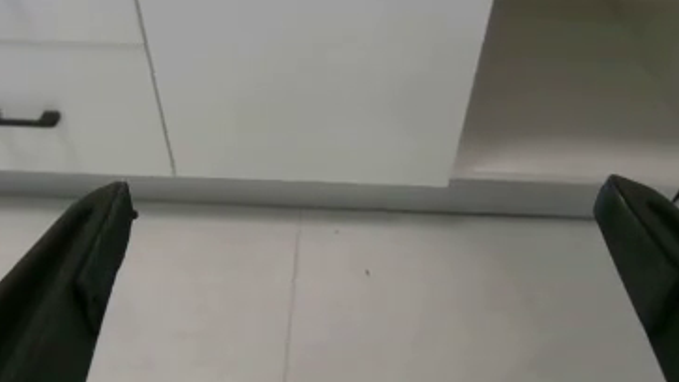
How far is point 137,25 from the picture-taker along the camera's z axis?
670 mm

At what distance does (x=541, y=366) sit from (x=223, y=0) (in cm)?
57.3

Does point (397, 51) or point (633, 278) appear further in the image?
point (397, 51)

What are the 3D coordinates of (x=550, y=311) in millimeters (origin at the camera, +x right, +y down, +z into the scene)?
(287, 165, 823)

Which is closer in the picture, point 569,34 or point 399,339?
point 399,339

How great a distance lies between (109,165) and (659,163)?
75.3 cm

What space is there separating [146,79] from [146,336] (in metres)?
0.319

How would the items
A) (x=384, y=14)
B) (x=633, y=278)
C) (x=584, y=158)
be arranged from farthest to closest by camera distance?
(x=584, y=158) → (x=384, y=14) → (x=633, y=278)

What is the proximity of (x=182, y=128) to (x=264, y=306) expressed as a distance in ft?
0.833

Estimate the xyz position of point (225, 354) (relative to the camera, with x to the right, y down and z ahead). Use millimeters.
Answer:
(-142, 207, 757)

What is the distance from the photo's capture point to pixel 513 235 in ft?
3.007

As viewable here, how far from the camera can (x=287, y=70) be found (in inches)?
27.55

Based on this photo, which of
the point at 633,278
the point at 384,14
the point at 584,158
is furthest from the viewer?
the point at 584,158

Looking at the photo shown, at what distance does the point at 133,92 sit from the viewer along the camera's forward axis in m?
0.731

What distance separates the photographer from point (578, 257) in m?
0.891

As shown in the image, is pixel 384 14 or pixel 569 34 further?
pixel 569 34

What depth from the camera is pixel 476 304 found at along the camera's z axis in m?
0.827

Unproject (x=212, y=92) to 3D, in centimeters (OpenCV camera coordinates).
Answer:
(-14.8, -11.3, 72.7)

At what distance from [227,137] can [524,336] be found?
18.15 inches

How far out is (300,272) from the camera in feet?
2.790

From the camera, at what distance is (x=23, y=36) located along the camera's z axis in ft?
2.247

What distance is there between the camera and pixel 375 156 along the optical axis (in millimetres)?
784

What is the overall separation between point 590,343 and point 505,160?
0.883ft
